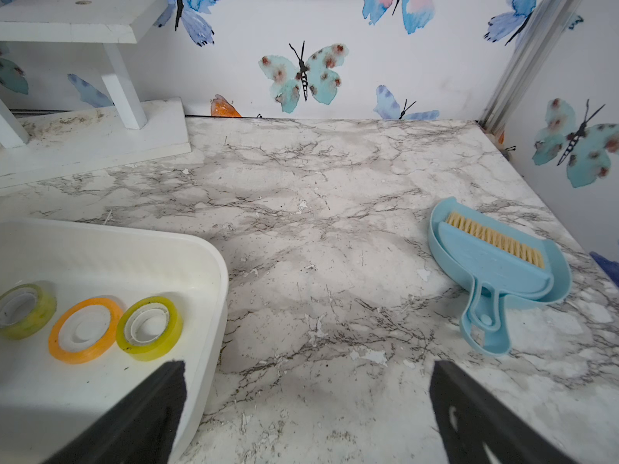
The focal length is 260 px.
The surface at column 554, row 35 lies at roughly 415 millimeters from the camera.
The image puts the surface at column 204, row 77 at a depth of 441 millimeters.
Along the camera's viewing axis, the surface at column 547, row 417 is 216 millimeters out.
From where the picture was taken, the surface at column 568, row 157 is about 409 millimeters away.
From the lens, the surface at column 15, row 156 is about 336 millimeters away.
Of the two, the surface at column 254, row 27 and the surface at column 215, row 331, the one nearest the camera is the surface at column 215, row 331.
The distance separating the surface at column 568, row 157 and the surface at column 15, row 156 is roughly 795 millimeters.
